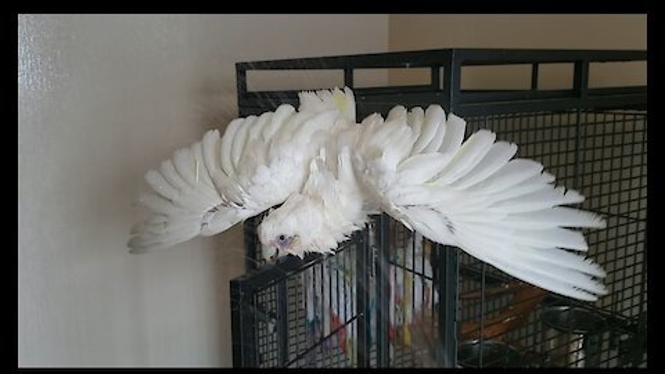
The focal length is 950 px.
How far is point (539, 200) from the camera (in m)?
1.288
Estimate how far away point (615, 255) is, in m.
1.708
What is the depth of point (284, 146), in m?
1.395
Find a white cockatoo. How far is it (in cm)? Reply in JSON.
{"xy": [366, 184], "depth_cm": 133.3}
